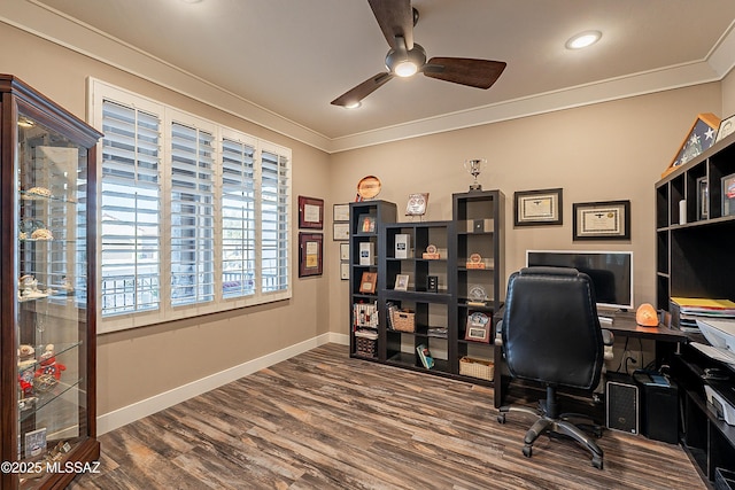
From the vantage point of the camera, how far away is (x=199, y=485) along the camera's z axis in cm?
183

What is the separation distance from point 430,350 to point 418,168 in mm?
2134

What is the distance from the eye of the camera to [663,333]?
2104 millimetres

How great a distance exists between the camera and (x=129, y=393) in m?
2.47

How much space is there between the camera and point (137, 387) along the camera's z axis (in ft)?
8.25

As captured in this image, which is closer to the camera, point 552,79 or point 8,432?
point 8,432

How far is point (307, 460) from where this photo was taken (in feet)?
6.71

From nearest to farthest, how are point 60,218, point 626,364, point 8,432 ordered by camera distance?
point 8,432 → point 60,218 → point 626,364

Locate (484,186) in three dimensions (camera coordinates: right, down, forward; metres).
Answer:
(1.24, -0.62, 3.52)

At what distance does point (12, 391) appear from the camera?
1.42 m

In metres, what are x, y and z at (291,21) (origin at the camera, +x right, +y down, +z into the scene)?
(-0.50, -1.45, 2.14)

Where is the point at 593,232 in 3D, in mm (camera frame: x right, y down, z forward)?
(2035, -114, 2975)

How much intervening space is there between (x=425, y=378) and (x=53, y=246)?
10.3ft

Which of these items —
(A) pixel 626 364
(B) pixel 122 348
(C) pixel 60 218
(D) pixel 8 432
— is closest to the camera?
(D) pixel 8 432

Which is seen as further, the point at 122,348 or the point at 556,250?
the point at 556,250

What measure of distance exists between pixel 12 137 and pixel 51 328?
116 cm

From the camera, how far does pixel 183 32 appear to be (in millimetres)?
2246

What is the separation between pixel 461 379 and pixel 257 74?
11.1 ft

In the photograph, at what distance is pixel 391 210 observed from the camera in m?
3.96

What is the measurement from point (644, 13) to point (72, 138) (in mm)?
3491

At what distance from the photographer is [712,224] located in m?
1.81

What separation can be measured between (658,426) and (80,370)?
12.4 ft

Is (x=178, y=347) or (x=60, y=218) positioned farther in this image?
(x=178, y=347)
